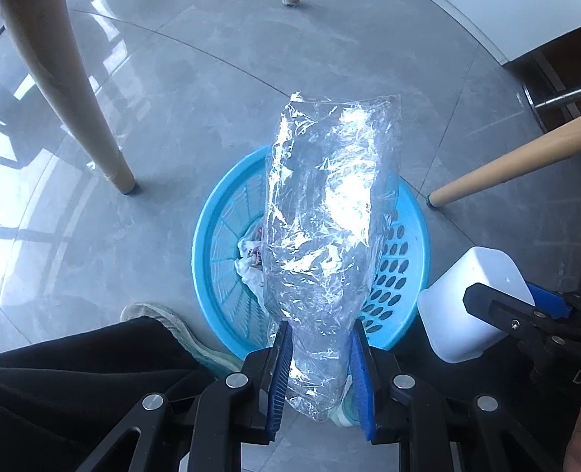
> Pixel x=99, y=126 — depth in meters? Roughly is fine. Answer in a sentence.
The depth is 0.24 m.
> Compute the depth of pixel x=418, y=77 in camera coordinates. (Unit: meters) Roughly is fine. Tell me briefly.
Looks like 0.64 m.
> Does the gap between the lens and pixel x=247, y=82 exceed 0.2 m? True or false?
True.
